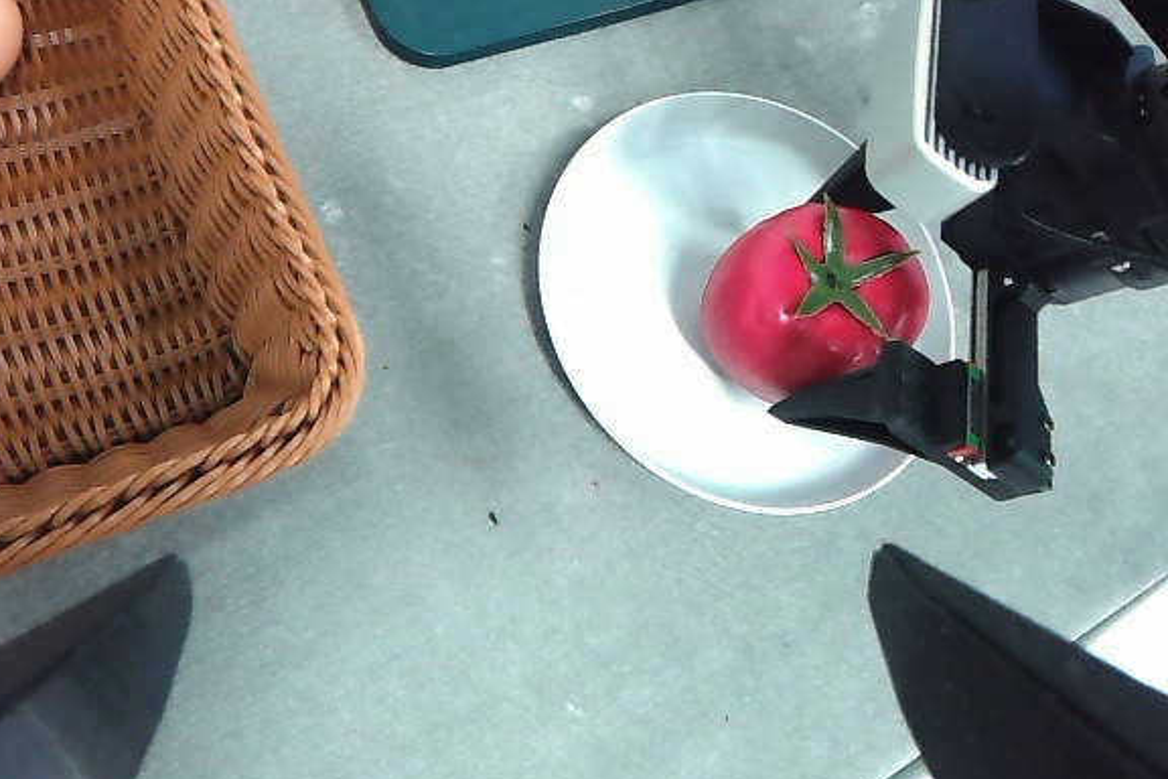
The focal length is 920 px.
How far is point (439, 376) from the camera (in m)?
0.356
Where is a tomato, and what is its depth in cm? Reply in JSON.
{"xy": [824, 282], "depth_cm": 33.3}
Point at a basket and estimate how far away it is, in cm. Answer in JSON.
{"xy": [116, 337], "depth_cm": 32.6}
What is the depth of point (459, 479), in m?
0.345
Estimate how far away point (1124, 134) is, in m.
0.247
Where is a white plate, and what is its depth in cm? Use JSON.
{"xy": [684, 171], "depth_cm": 40.8}
